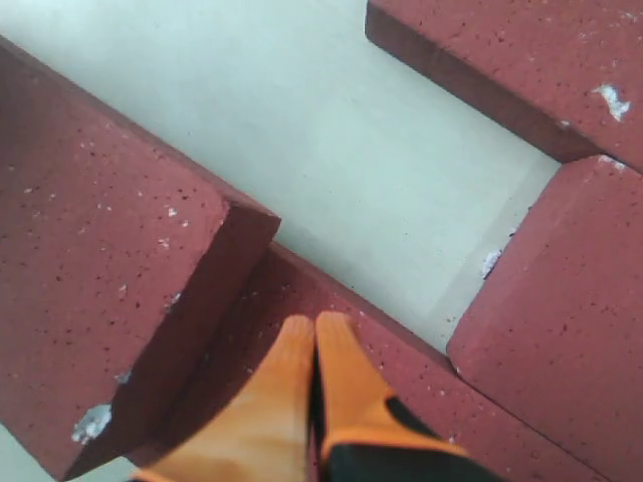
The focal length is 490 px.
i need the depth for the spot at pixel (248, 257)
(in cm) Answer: 20.5 cm
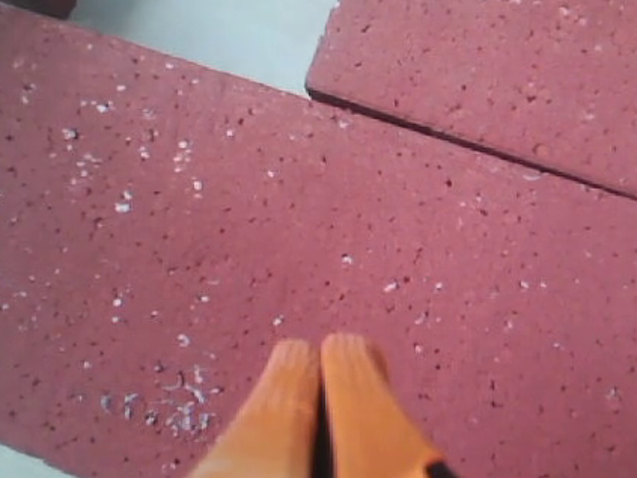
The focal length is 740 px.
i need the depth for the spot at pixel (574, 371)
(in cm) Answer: 19.1 cm
